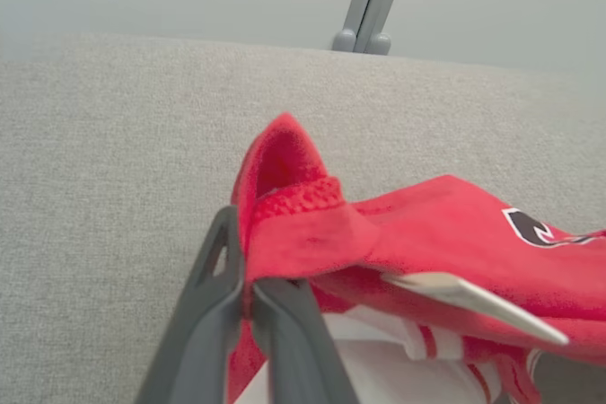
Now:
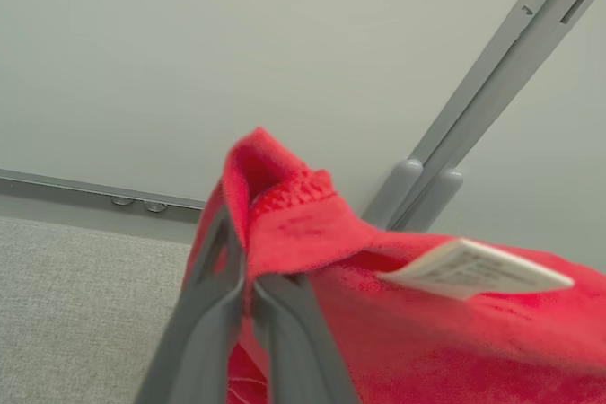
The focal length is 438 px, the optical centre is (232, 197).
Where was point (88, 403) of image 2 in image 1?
[112, 60]
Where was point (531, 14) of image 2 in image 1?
out of view
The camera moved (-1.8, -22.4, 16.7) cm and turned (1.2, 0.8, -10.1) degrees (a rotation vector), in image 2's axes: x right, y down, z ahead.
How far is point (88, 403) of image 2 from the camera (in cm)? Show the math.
In image 1: (112, 60)
Lens distortion: small
Corrected for the turn = (112, 60) rotated by (-1.2, -0.8, 10.1) degrees = (131, 50)
Shift in y = 50 - 403 = -353 px
Pixels from centre = 50 - 197 = -147 px
Depth = (focal length * move down - pixels from centre * move ahead) / shift = (438 * (-22.4) - (-147) * 16.7) / (-353) = (-9811.2 - (-2454.9)) / (-353) = -7356.3 / (-353) = 20.8 cm
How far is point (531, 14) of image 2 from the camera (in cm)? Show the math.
In image 1: out of view, so can't triangulate
Depth by eye ~ 44.9 cm
